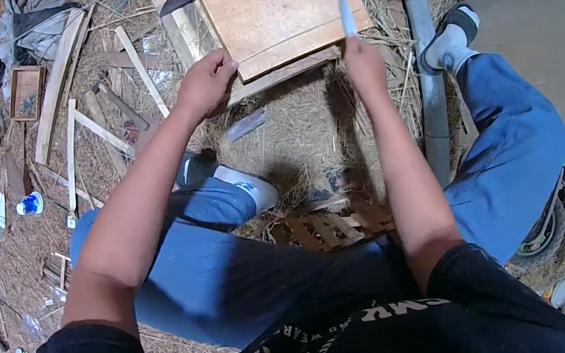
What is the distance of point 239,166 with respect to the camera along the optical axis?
0.744m

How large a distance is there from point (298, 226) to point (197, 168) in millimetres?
300

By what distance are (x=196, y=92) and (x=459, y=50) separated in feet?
2.072

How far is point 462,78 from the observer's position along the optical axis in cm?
54.2

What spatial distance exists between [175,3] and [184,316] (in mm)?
531

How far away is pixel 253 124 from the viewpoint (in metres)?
0.707

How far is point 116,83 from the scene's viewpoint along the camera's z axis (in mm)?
673

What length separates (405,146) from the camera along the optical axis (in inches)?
15.13

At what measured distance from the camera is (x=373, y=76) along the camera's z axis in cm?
43.6

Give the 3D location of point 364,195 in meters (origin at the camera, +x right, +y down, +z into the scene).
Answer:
(0.241, 0.056, 0.831)

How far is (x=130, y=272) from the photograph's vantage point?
0.272 m

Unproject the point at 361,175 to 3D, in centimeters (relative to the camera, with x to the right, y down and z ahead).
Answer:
(23.6, -0.2, 84.1)

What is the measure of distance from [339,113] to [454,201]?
448 mm

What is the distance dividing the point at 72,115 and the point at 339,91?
771 millimetres

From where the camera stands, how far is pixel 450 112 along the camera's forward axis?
0.842 metres

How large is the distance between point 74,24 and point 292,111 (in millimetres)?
681

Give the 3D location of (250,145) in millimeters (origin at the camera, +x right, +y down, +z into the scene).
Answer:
(-82, -79, 742)

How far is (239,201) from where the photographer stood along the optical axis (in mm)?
609

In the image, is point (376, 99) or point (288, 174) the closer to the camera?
point (376, 99)
